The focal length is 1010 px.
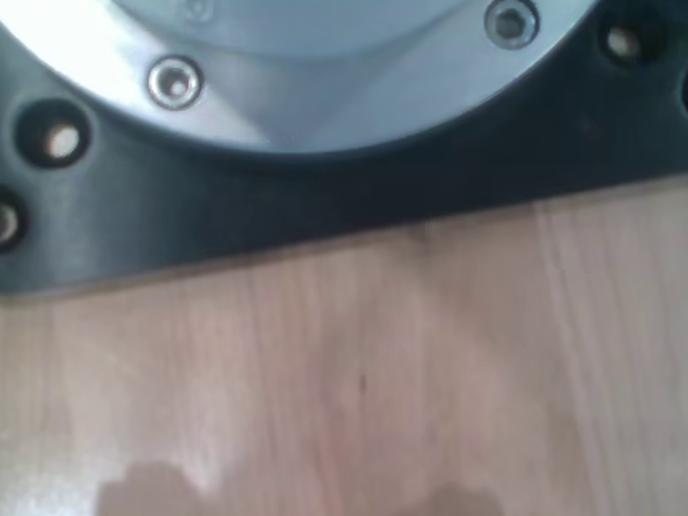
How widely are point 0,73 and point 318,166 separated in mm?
57

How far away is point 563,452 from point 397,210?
5.1 centimetres

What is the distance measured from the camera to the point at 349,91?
0.147 meters

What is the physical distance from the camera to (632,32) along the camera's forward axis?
0.159 metres

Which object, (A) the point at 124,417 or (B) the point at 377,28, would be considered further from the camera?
(A) the point at 124,417

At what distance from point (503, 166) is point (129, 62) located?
6.3cm

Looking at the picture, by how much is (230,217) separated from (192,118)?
0.021 m

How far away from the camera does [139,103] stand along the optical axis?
0.509 ft

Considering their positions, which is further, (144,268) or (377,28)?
(144,268)

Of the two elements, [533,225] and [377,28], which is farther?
[533,225]

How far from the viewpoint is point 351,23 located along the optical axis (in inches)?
4.70

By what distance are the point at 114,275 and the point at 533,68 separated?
7.6 centimetres

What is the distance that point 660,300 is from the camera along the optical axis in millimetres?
174

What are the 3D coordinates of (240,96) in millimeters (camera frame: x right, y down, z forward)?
(-16, -24, 154)

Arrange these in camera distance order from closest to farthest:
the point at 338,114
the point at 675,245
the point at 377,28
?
1. the point at 377,28
2. the point at 338,114
3. the point at 675,245

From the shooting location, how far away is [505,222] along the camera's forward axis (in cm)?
17.5

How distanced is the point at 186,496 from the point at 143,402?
18 mm

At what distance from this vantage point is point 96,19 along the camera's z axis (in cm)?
15.6

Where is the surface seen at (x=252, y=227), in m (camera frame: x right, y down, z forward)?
(-0.016, -0.005, 0.171)

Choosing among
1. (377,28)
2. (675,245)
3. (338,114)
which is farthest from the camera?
(675,245)

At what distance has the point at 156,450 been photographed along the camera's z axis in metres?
0.171

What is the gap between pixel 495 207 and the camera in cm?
17.2

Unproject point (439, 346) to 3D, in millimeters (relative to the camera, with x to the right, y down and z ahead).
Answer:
(16, 15, 173)
